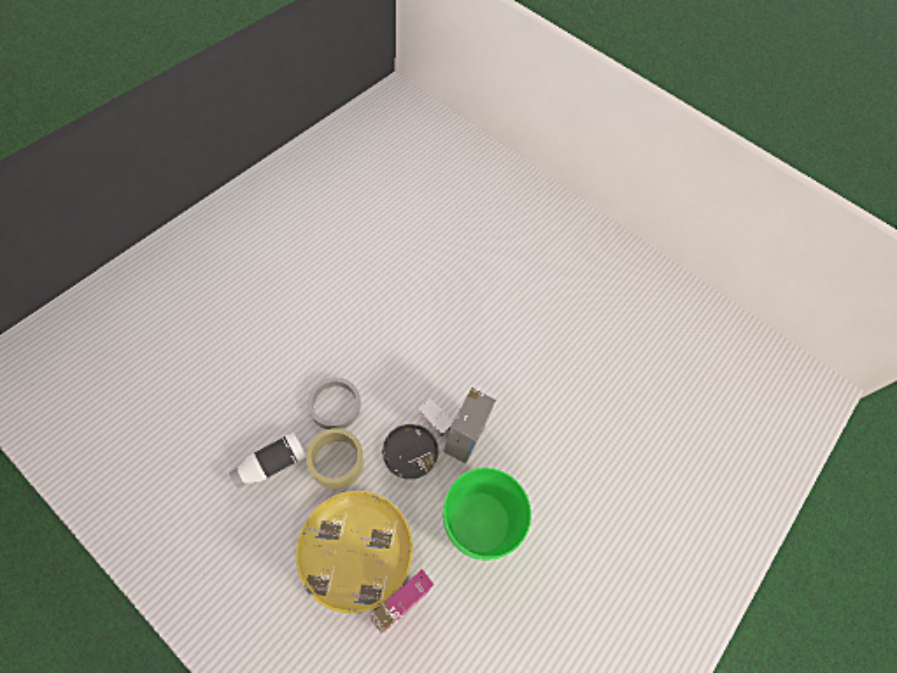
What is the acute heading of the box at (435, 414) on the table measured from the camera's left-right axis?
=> ~46 deg
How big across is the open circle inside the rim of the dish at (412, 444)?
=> ~94 mm
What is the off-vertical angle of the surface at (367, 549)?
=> ~90 deg
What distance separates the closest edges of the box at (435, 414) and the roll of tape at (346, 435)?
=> ~120 mm
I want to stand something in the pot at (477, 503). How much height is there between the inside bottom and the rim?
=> ~93 mm
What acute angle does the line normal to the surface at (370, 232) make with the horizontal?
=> ~90 deg
